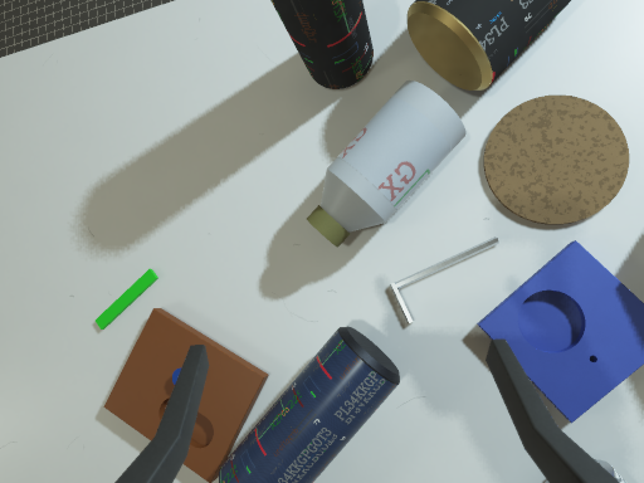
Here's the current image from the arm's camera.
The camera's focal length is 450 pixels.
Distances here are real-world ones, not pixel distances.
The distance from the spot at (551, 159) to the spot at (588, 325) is 4.4 inches.
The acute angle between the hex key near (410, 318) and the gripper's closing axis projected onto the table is 23 deg.
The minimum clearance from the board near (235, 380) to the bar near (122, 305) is 0.8 inches.
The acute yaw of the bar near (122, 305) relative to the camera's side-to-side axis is 41 deg.
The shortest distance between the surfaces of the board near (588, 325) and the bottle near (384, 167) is 3.6 inches.
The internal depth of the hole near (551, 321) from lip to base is 0.3 inches.
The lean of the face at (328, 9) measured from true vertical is 0 deg.
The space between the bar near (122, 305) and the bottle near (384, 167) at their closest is 5.6 inches.
